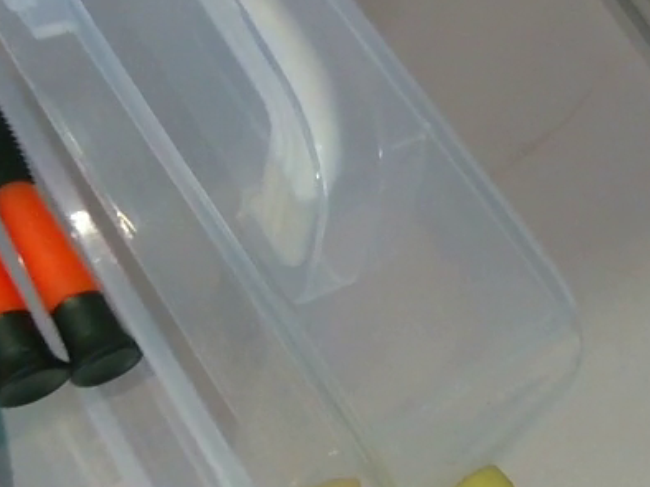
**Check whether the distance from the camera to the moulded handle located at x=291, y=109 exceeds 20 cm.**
yep

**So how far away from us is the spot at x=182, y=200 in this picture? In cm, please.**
30.3

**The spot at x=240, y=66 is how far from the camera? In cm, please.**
33.1

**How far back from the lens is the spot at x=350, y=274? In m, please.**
0.295

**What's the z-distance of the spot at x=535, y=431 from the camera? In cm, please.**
27.2

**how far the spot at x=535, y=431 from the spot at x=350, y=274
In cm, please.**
10.7

